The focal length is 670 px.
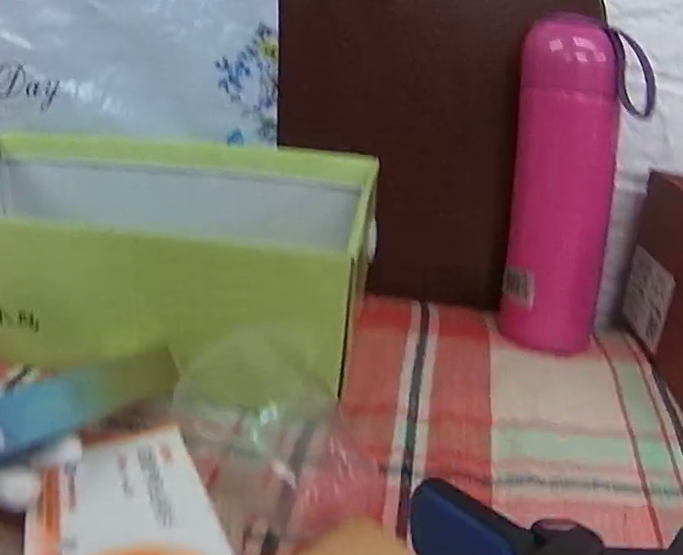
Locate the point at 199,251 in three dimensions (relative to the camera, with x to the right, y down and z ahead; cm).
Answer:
(-6.2, -1.2, 29.2)

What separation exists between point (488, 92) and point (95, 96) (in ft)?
0.869

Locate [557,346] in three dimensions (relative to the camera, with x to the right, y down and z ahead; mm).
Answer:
(135, 40, 407)

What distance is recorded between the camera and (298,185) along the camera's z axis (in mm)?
437

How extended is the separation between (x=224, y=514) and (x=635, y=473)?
0.653 ft

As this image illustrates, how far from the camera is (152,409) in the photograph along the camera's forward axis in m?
0.307

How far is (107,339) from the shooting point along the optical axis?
321 mm

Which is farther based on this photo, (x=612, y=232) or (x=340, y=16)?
(x=612, y=232)

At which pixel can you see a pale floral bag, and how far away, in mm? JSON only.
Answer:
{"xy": [43, 26], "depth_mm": 426}

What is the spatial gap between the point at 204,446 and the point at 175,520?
8.0cm

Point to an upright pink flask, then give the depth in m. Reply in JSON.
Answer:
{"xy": [560, 181], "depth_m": 0.382}

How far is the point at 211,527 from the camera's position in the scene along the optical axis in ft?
0.668

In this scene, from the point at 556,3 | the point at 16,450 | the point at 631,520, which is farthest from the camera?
the point at 556,3

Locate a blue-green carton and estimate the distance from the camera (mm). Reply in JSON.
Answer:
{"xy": [25, 419], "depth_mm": 225}

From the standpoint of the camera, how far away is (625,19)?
41.8cm

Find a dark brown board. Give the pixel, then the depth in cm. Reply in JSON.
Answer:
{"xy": [428, 90], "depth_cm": 42.7}

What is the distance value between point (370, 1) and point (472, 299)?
0.687 ft

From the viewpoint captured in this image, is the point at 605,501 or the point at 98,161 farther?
the point at 98,161

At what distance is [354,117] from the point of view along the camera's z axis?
43.7 centimetres

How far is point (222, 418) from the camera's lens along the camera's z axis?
0.962 feet

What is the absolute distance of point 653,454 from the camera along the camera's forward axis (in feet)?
1.050

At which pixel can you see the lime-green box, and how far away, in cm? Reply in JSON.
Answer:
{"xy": [116, 282], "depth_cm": 30.5}
